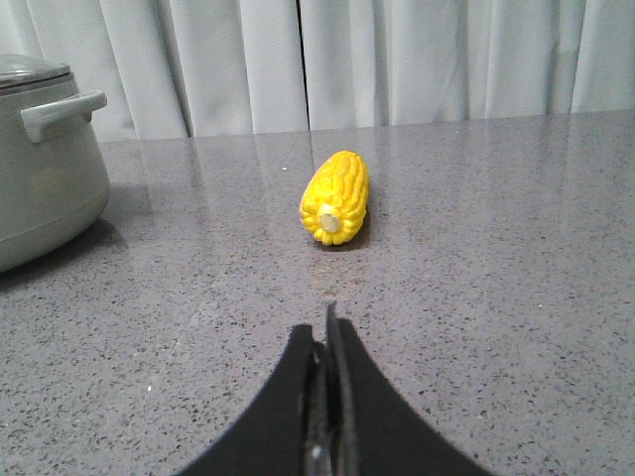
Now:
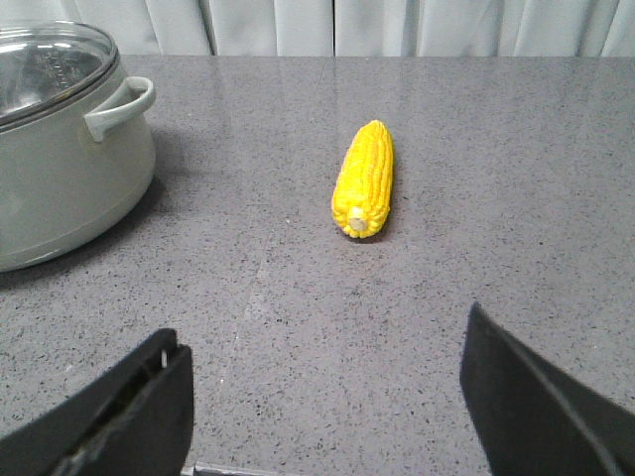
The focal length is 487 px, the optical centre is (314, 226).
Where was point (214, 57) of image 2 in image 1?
[190, 138]
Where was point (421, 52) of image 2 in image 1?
[393, 122]
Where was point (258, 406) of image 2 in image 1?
[195, 411]
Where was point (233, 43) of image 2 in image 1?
[209, 123]
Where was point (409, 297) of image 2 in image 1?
[394, 292]
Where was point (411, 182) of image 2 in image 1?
[390, 203]
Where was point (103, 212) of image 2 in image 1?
[35, 227]
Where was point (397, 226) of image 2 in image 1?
[377, 236]
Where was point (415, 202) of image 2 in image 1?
[396, 217]
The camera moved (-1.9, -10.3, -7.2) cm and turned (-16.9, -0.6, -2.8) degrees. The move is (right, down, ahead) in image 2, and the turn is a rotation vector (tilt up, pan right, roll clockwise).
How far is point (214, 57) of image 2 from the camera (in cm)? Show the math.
In image 1: (190, 138)
Lens distortion: small
With the camera's turn undone = (190, 138) rotated by (16.9, 0.6, 2.8) degrees = (191, -30)
Disparity in y = -30 - 57 = -87 px
Pixels from centre = -30 - 226 = -256 px
Depth = (focal length * move down - pixels from centre * move ahead) / disparity = (487 * (-10.3) - (-256) * (-7.2)) / (-87) = (-5016.1 - 1843.2) / (-87) = -6859.3 / (-87) = 78.8 cm
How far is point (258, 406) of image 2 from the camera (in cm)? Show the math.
In image 1: (195, 411)
Lens distortion: small
With the camera's turn undone = (195, 411) rotated by (16.9, 0.6, 2.8) degrees = (203, 254)
Disparity in y = 254 - 406 = -152 px
Pixels from centre = 254 - 226 = 28 px
Depth = (focal length * move down - pixels from centre * move ahead) / disparity = (487 * (-10.3) - 28 * (-7.2)) / (-152) = (-5016.1 - (-201.6)) / (-152) = -4814.5 / (-152) = 31.7 cm
